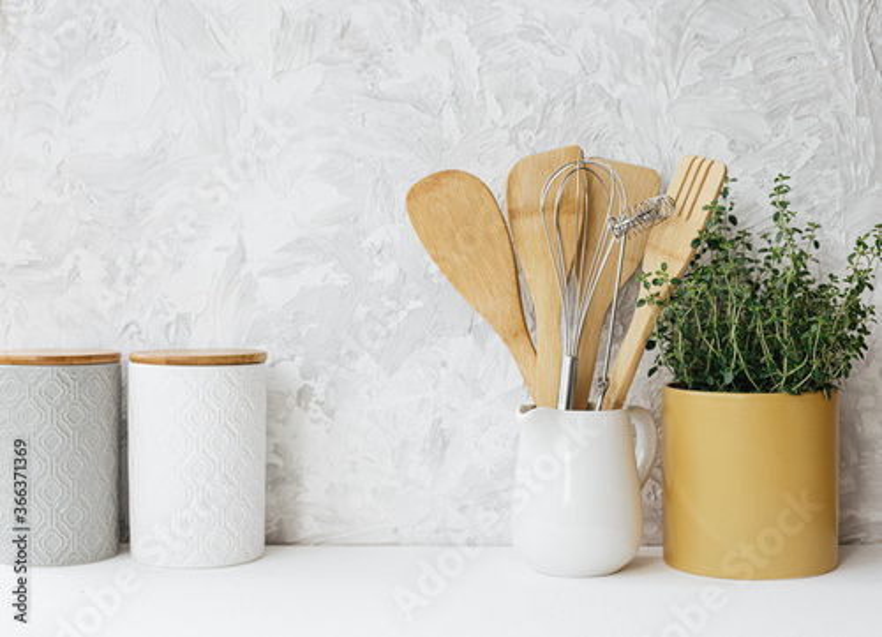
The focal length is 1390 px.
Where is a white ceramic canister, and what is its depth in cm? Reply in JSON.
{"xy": [196, 457], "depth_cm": 99.4}
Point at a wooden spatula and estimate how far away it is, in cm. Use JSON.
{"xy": [540, 256], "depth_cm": 103.7}
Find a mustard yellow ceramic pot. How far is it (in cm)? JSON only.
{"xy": [750, 482], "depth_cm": 96.6}
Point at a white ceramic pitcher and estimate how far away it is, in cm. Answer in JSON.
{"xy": [581, 489], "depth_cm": 97.0}
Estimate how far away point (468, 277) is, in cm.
103.5
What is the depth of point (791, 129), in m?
1.062
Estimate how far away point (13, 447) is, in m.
0.993
